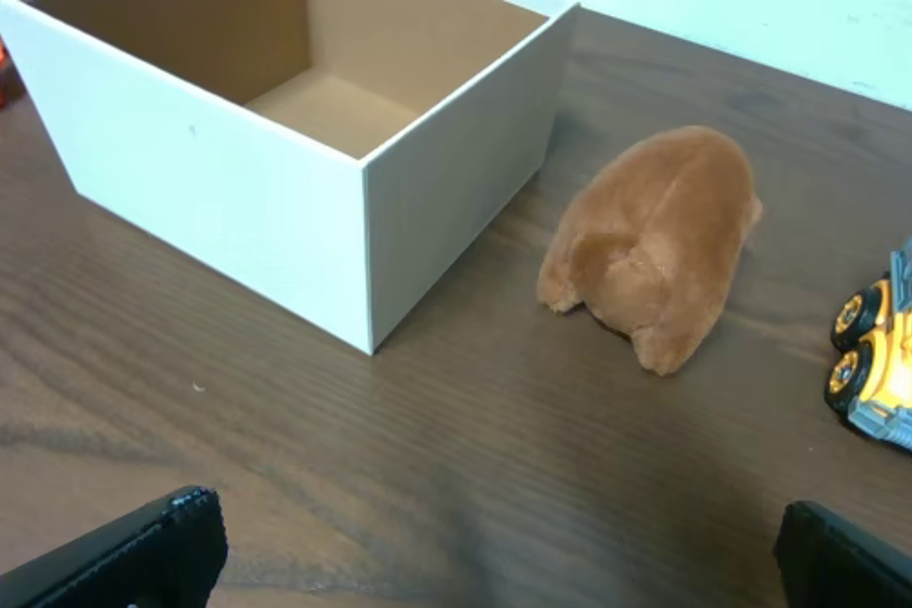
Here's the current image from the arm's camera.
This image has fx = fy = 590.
Horizontally, is the gripper to the left or right of the plush seen at (656,226) in the frame?
Answer:
Left
Determine whether a 13 centimetres forward translation of the gripper moves the fingertips beyond the point level with the plush seen at (656,226). Return a boolean.
Answer:
False
